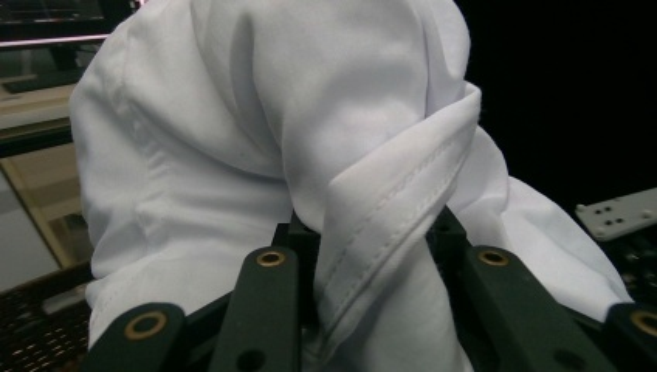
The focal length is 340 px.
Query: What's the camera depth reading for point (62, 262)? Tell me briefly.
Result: 122.6 cm or so.
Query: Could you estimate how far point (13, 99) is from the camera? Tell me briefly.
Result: 107.0 cm or so.
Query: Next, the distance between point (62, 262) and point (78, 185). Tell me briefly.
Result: I'd say 29.4 cm.
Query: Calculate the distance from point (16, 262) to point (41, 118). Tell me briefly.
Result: Looks like 50.8 cm.
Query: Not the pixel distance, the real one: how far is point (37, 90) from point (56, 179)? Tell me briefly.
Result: Somewhere around 31.3 cm.
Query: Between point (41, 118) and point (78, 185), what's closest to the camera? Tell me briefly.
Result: Point (41, 118), I think.
